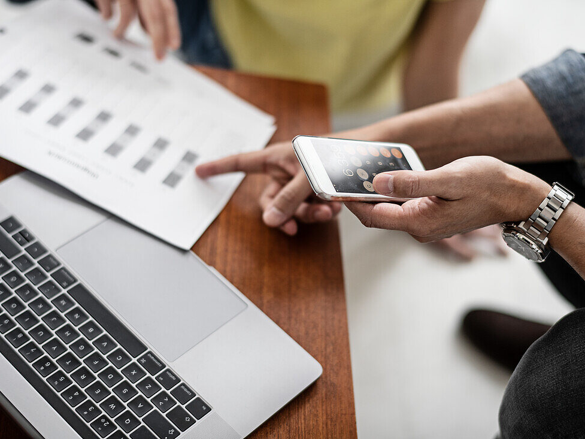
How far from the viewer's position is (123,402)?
1.28 ft

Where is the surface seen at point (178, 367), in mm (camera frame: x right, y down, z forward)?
(-97, 126, 418)

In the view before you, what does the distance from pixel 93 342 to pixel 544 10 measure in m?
1.81

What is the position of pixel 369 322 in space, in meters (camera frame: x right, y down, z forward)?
(0.16, 0.22, 1.05)

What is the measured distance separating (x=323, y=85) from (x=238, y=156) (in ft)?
0.69

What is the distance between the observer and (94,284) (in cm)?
45

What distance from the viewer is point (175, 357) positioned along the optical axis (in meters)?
0.42

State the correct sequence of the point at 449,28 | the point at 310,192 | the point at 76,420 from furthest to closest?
the point at 449,28
the point at 310,192
the point at 76,420

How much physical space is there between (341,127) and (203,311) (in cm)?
73

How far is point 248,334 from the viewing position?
452mm

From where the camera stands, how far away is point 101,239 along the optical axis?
481 mm

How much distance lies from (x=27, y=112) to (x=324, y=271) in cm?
37

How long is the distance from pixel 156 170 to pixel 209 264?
0.13 metres

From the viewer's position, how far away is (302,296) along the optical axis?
497 millimetres

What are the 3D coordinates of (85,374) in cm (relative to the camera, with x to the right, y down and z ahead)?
(-17, 12, 39)

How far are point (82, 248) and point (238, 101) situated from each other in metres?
0.29

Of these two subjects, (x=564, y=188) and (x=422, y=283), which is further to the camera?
(x=422, y=283)

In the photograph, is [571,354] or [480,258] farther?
[480,258]

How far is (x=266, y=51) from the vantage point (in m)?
0.94

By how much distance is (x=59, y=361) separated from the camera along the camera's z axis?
396mm

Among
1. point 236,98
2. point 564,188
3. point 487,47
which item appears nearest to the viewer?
point 564,188

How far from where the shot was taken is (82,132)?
0.55 m

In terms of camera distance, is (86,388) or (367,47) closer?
(86,388)
